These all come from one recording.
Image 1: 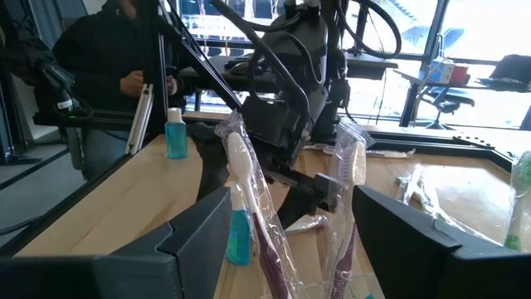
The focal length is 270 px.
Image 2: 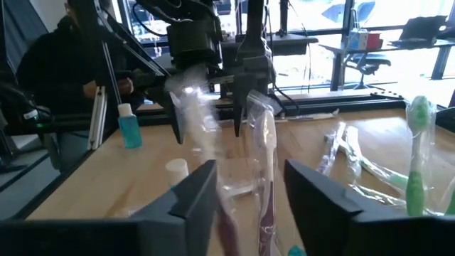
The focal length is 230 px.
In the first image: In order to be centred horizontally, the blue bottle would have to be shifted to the right.
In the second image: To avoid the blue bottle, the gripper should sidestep right.
